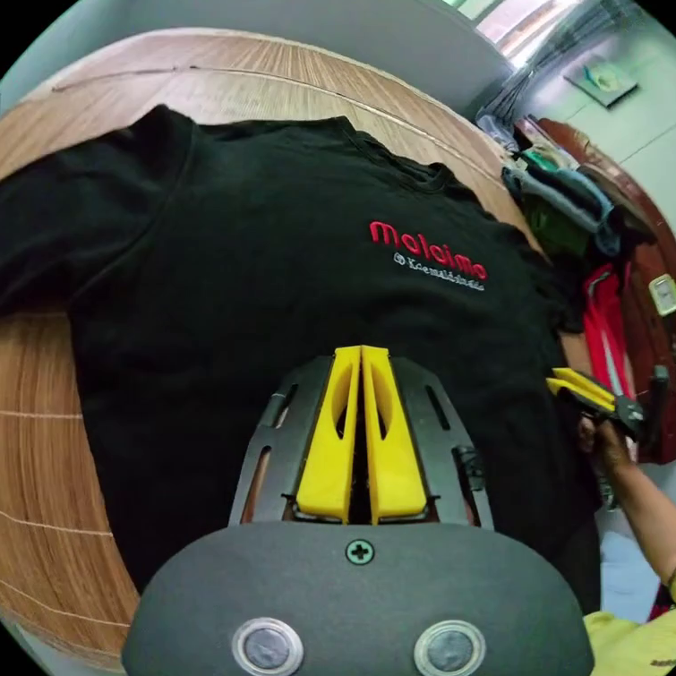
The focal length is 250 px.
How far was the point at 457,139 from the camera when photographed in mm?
836

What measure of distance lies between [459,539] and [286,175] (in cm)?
37.1

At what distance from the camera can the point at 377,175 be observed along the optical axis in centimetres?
37.5

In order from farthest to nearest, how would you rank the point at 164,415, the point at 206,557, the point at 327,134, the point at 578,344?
1. the point at 578,344
2. the point at 327,134
3. the point at 164,415
4. the point at 206,557

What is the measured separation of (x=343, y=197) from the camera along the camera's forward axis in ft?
1.037

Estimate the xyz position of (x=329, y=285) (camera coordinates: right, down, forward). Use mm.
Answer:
(-9, -53, 251)

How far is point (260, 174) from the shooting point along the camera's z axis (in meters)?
0.276

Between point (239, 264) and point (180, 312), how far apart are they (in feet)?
0.225

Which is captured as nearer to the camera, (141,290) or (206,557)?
(206,557)

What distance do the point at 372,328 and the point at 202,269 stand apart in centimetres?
16.9

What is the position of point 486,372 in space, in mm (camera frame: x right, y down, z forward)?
(200, 45, 303)

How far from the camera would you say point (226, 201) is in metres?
0.240

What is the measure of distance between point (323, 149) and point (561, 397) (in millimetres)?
630

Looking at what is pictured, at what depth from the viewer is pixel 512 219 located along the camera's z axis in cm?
69.7

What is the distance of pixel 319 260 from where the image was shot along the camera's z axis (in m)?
0.258

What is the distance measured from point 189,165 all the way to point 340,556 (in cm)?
36.2

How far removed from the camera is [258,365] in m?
0.195

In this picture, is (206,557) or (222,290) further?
(222,290)

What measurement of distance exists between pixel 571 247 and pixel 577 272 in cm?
10.8

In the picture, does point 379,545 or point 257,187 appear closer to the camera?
point 379,545

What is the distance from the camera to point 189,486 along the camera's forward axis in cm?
14.0

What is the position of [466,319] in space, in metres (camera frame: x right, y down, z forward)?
(0.180, -0.029, 0.327)

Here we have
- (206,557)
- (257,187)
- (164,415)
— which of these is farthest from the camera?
(257,187)
